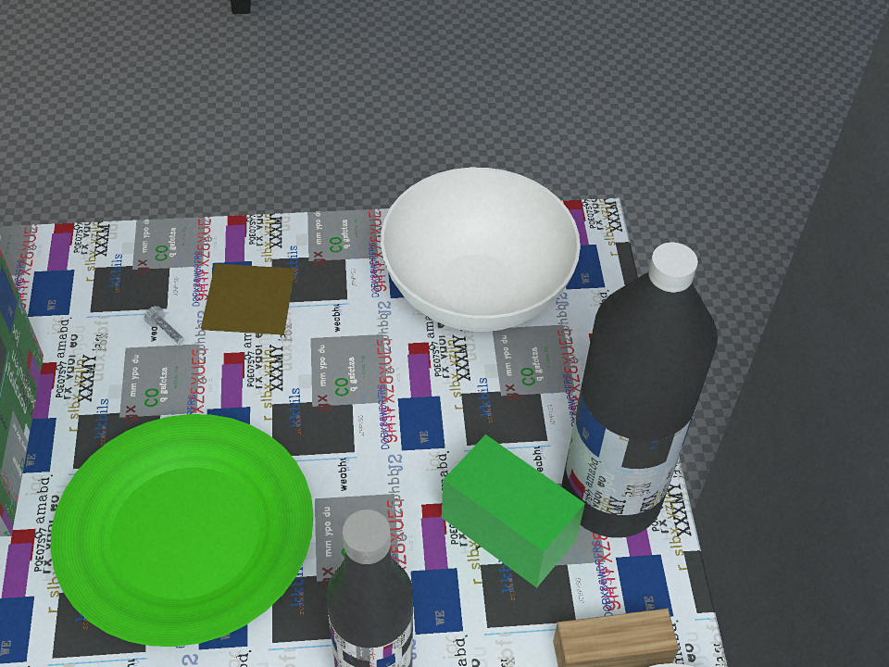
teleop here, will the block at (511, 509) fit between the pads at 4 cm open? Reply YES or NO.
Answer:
NO
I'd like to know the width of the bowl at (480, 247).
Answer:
approx. 18.4 cm
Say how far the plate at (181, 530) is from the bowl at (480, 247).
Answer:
approx. 40.4 cm
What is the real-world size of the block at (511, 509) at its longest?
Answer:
approx. 11.5 cm
